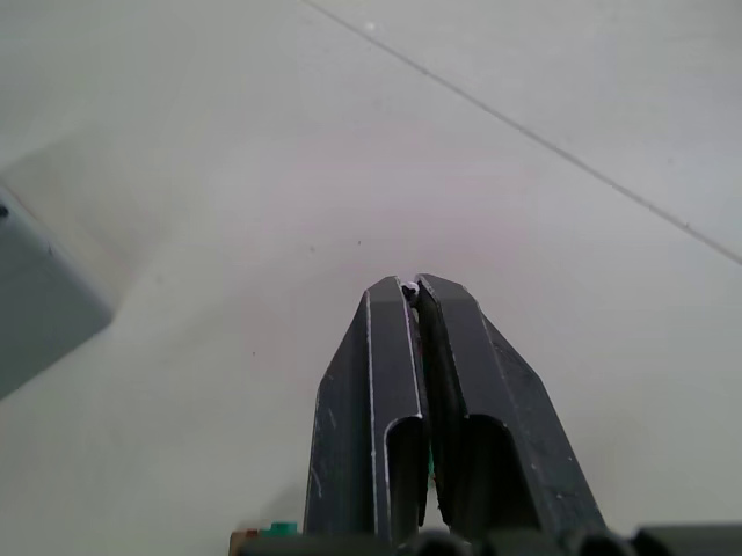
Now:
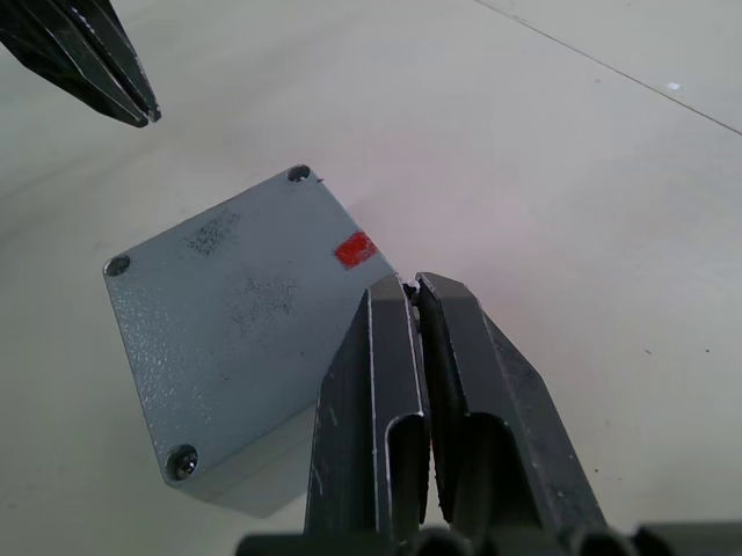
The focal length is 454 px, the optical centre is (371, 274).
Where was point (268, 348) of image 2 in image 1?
out of view
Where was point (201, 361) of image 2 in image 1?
out of view
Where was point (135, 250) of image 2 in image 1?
out of view
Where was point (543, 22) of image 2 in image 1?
out of view
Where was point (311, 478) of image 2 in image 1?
on the gripper
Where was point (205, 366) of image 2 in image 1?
out of view
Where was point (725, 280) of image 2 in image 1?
[419, 188]
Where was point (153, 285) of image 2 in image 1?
out of view
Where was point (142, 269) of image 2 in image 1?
out of view
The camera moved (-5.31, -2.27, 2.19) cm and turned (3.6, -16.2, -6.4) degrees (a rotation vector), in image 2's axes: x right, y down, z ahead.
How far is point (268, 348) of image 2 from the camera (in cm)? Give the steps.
In image 1: out of view, so can't triangulate
Depth by eye ≈ 11.1 cm
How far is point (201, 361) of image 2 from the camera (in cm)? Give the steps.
In image 1: out of view, so can't triangulate
Depth by eye ≈ 11.0 cm
